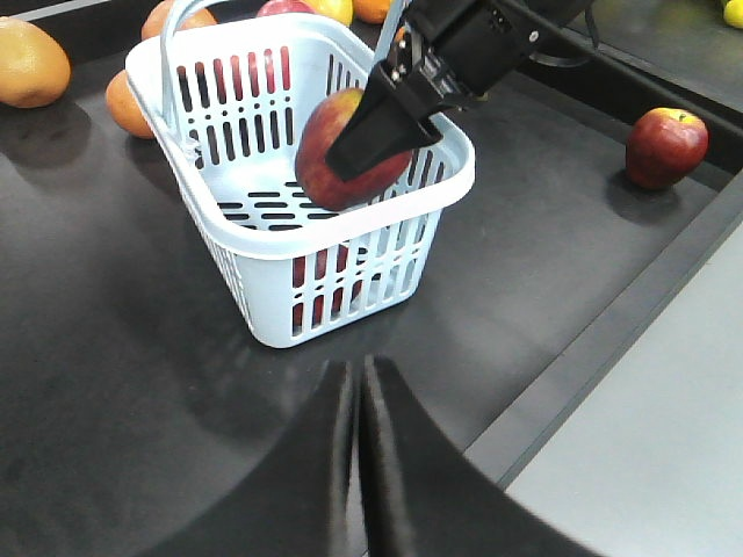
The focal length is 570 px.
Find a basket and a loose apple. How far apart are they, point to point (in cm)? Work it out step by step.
Basket: pixel (383, 215), depth ≈ 36.9 cm
Loose apple: pixel (668, 145), depth ≈ 56.0 cm
Difference across the image ≈ 29.8 cm
Depth difference = 56.0 − 36.9 = 19.1 cm
Straight-line distance = √(difference across the image² + depth difference²) = √(29.8² + 19.1²) = 35.4 cm
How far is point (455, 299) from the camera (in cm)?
50.3
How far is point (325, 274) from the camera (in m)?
0.405
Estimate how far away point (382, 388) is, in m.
0.101
